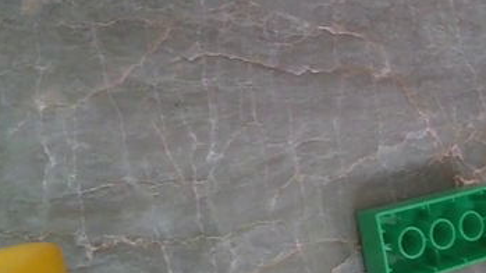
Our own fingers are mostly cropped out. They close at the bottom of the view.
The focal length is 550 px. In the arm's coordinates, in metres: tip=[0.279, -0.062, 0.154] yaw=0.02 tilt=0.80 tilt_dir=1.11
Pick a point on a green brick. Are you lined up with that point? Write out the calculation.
Green brick: pixel (430, 236)
Going straight down, the gripper lands at: (183, 229)
Error right in the image: about 0.102 m
Error up in the image: about -0.004 m
Image right, in the arm's axes = (cos(yaw), sin(yaw)) = (cos(0.02), sin(0.02)) = (1.000, 0.020)
Image up, in the arm's axes = (-sin(yaw), cos(yaw)) = (-0.020, 1.000)
Move = error right * image right + error up * image up = 0.102 * (1.000, 0.020) + (-0.004) * (-0.020, 1.000) = (0.102, -0.002) m
Goal = tip + move = (0.279, -0.062) + (0.102, -0.002) = (0.381, -0.064) m
Distance to move = sqrt(0.102^2 + (-0.002)^2) = 0.102 m
Lined up (within 0.02 m)? 0.102 >= 0.02, so no
